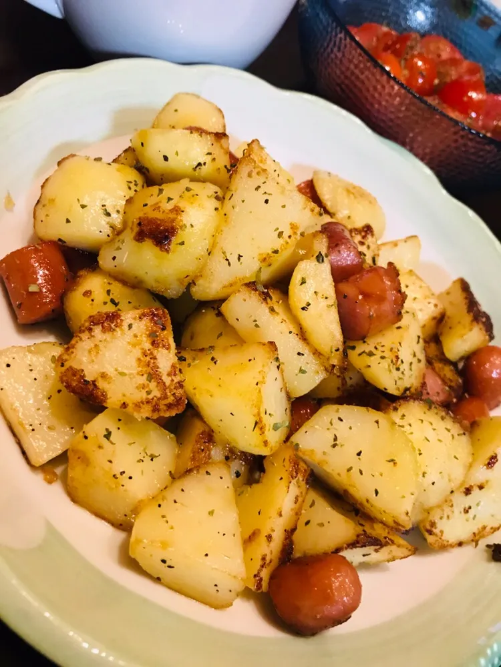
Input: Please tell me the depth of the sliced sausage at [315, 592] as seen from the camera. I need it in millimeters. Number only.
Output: 234
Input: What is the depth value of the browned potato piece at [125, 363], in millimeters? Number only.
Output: 239
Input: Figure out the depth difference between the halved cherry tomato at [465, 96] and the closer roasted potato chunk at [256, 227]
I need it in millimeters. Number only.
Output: 132
